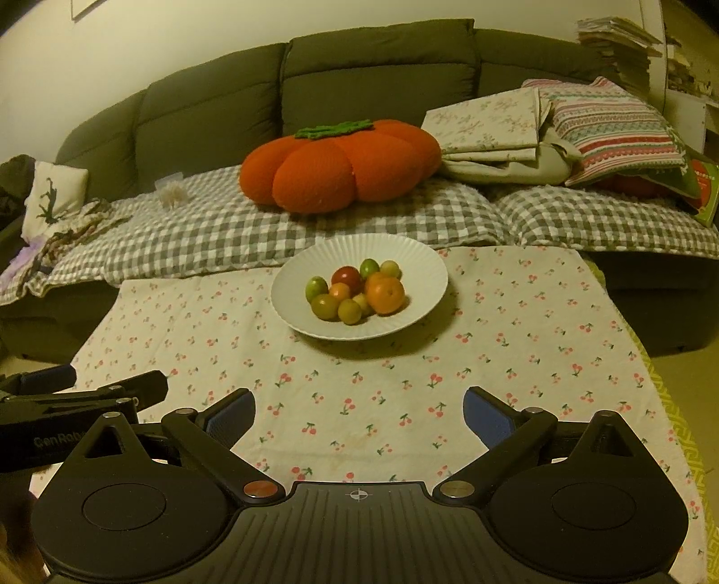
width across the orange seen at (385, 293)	0.04 m
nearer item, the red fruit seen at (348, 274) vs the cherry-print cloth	the cherry-print cloth
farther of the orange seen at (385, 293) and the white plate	the white plate
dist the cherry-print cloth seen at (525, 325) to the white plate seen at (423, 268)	0.14 m
